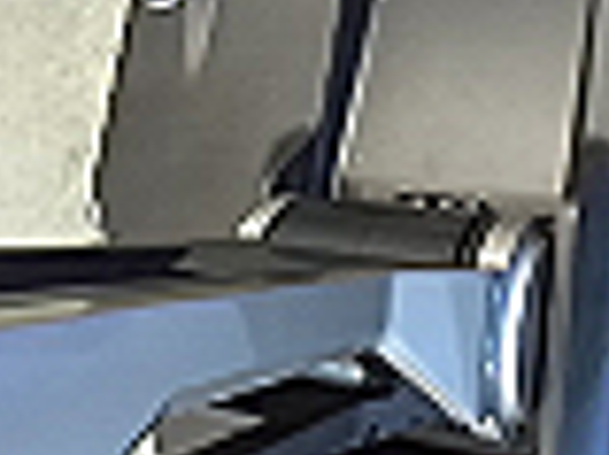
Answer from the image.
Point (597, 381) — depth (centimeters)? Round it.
Maybe 36 centimeters.
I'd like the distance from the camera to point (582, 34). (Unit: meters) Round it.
Estimated at 0.44 meters.
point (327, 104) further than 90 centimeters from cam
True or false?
false
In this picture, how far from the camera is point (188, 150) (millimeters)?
Approximately 581 millimeters.
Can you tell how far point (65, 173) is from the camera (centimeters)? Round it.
About 109 centimeters from the camera.
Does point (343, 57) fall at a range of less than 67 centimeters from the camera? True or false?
true
